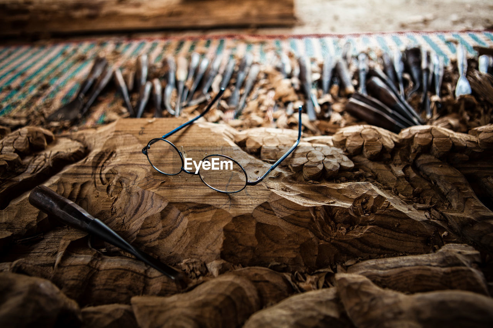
the tool handle at pixel x=60, y=207 span across (inches):
0.9
measured depth of the tool handle at pixel x=60, y=207 (inches):
12.9
